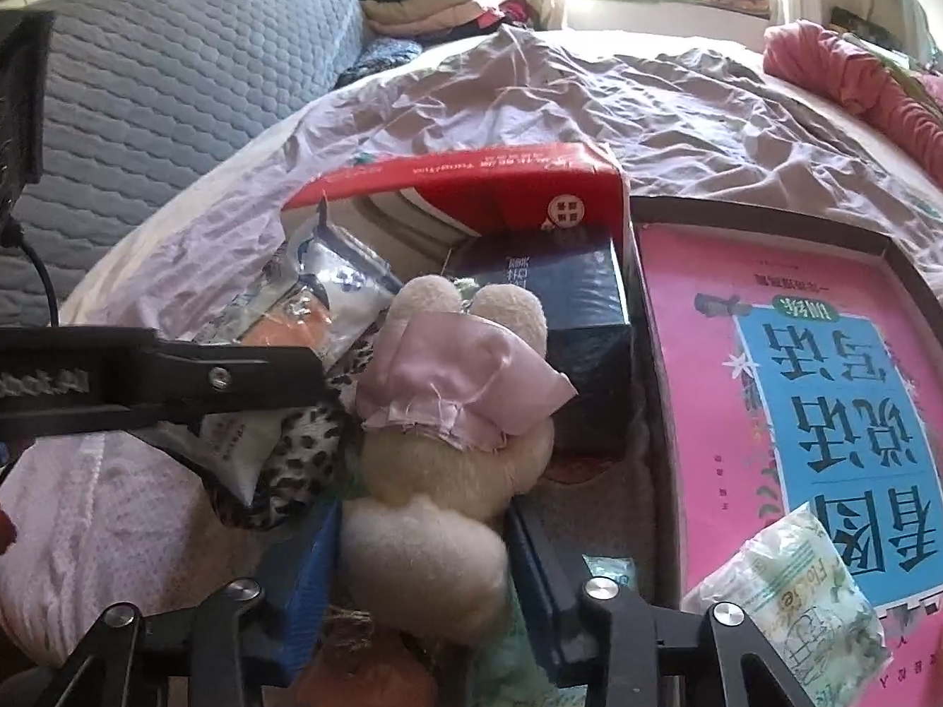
Would the cream plush rabbit go between two walls 30 mm apart? Yes or no?
no
Which is the far one, the cream plush rabbit or the pink book?
the pink book
